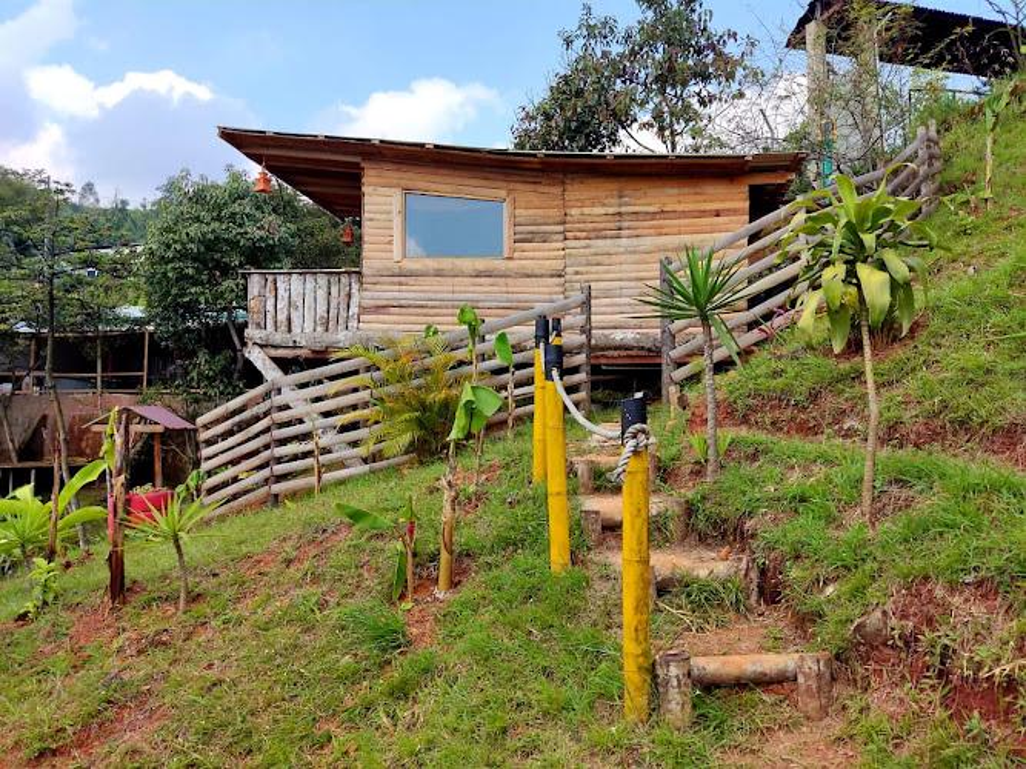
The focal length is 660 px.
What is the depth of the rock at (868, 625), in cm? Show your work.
Endpoints: (876, 607), (876, 645)
True size: about 16.5 cm
Size in pixels = 645 - 607 = 38 px
Depth = focal length * true size / size in pixels = 660 * 16.5 / 38 = 286.6 cm
